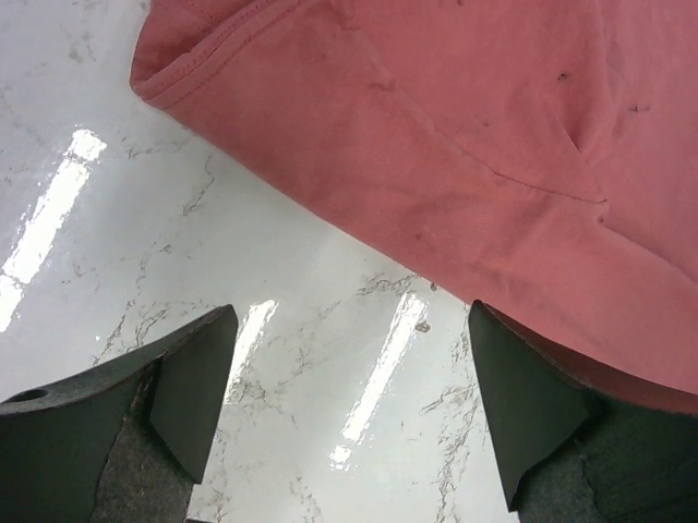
Operator: If I drew a straight line from the surface at [586, 484] to the surface at [220, 24], how long would it be (m)?
Robot: 0.180 m
Operator: What's the camera's distance to the surface at [152, 354] (m)?
Robot: 0.097 m
Operator: Which one is farther, camera-wise: the surface at [374, 399] or the surface at [220, 24]?
Robot: the surface at [374, 399]
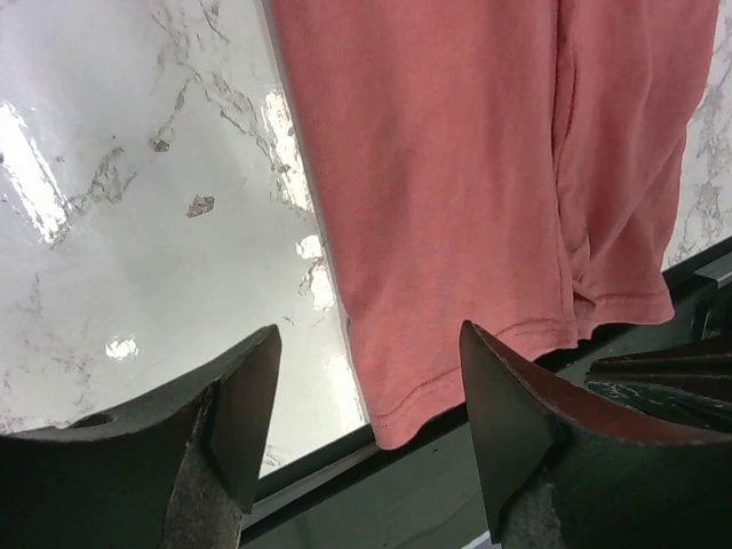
Operator: If I drew a straight line from the surface at [418, 422] to the surface at [534, 227], how long would it be (m)?
Robot: 0.122 m
Operator: What's the camera's distance to the surface at [471, 293] (m)?
Robot: 0.238 m
Operator: Which one is farther, camera-wise: the surface at [418, 422] or the surface at [165, 397]?
Robot: the surface at [418, 422]
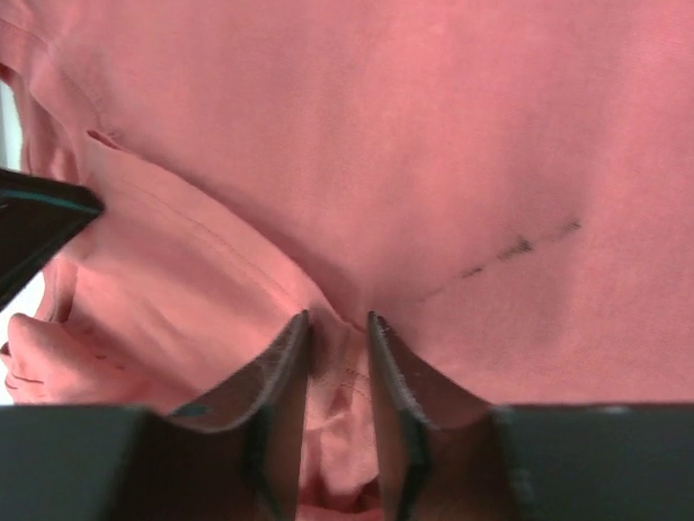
Operator: If I drew a straight line from the surface at [25, 143] to the surface at [528, 155], how long would it be (m)?
Robot: 0.237 m
Operator: What's the camera's distance to the surface at [518, 169] (m)?
Robot: 0.124 m
Operator: Which one is farther, camera-wise: the surface at [185, 361] or the surface at [528, 155]?
Robot: the surface at [185, 361]
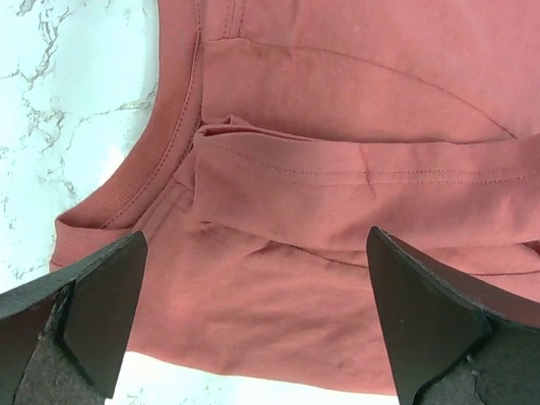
Operator: If I drew a straight line from the surface at [24, 129] to the surface at [59, 113], how long would it be (m)?
Robot: 0.018 m
Operator: What's the camera's distance to the surface at [398, 179] (m)?
Robot: 0.213 m
